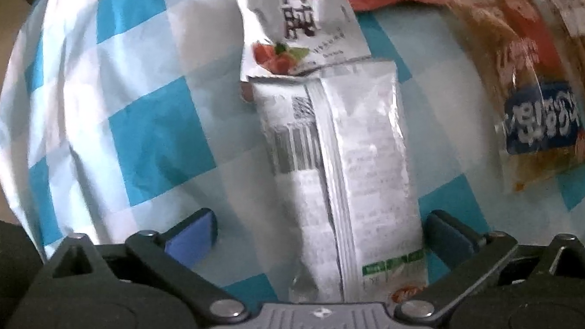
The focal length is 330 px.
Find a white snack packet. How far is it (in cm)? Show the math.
Position in the image: (332, 126)
Edge pixels: (281, 199), (409, 177)
Size in the image = sqrt((409 - 281)^2 + (199 - 177)^2) = 130 px
True size ≈ 5.5 cm
Depth = focal length * true size / size in the image = 330 * 5.5 / 130 = 14.0 cm
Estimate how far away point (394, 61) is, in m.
0.165
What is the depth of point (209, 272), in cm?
13.8
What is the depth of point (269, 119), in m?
0.136
